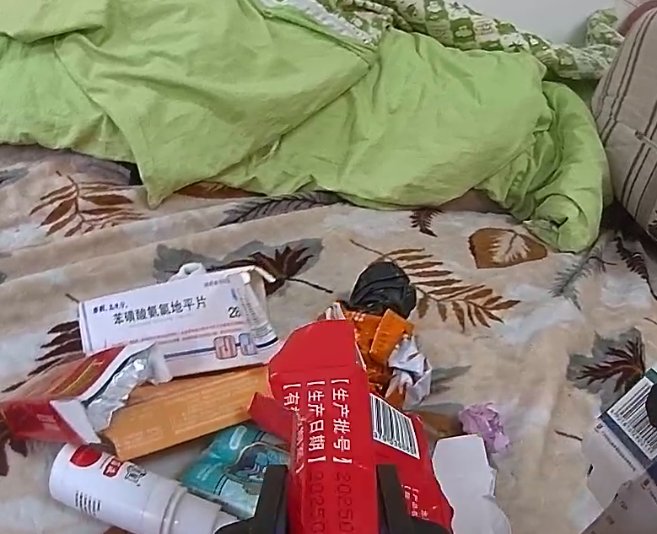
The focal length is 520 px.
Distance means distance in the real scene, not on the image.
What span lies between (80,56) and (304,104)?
0.882ft

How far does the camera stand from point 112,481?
19.3cm

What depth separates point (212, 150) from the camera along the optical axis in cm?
55.2

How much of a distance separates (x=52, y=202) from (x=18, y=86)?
15.9 cm

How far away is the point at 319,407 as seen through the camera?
0.106 meters

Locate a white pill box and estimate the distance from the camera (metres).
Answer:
(175,331), 0.263 metres

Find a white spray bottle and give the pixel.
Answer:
(131,493)

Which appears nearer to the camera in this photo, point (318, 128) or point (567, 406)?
point (567, 406)

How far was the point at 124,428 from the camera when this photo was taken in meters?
0.222

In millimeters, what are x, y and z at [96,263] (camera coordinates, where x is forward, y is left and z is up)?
(382, 182, 7)

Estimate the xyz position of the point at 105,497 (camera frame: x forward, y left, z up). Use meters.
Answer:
(0.189, 0.095, -0.094)

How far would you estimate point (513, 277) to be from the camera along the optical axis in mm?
541

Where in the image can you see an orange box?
(183, 413)

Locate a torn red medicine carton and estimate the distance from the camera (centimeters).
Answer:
(345, 457), 9.7 centimeters

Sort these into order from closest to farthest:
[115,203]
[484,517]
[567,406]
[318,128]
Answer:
[484,517], [567,406], [115,203], [318,128]

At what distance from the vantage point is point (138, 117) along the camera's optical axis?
19.89 inches

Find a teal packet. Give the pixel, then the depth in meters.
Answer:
(231,461), 0.233 meters

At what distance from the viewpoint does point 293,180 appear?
2.068ft

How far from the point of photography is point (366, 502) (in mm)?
91

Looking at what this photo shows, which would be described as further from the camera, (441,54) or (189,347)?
(441,54)

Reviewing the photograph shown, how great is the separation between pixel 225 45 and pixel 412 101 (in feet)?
0.856

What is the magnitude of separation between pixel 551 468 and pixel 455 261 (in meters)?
0.286

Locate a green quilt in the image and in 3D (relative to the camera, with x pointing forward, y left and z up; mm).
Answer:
[209,72], at (541, 130, 220)
